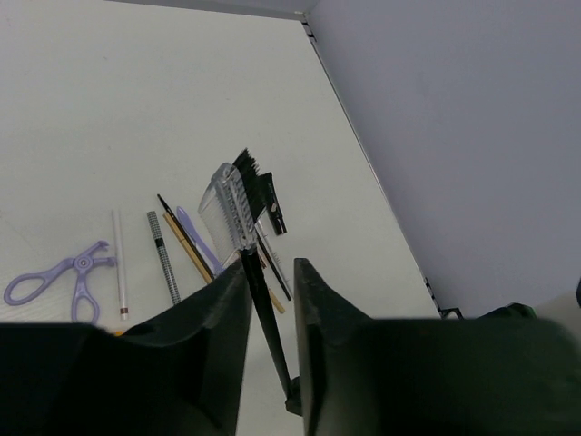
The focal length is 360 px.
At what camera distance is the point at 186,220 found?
1.505 feet

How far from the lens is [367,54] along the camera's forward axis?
0.73 meters

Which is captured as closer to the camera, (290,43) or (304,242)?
(304,242)

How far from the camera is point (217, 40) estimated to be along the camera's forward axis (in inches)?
23.19

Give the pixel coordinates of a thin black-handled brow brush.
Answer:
(232, 207)

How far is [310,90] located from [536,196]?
446mm

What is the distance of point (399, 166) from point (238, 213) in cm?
67.9

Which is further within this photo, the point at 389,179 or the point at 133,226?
the point at 389,179

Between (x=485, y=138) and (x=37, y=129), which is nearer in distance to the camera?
(x=37, y=129)

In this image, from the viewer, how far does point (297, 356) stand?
19.53 inches

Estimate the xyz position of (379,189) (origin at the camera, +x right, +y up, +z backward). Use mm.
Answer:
(192, 71, -734)

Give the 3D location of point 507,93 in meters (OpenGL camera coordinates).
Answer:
(0.363, 0.215, -0.577)

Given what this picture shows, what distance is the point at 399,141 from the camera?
73.0 cm

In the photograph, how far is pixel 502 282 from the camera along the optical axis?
0.67 meters

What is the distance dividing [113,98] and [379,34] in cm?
52.0

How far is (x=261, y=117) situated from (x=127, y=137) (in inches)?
9.04

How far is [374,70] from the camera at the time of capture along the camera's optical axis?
72.5 centimetres

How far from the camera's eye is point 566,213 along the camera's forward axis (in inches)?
22.37
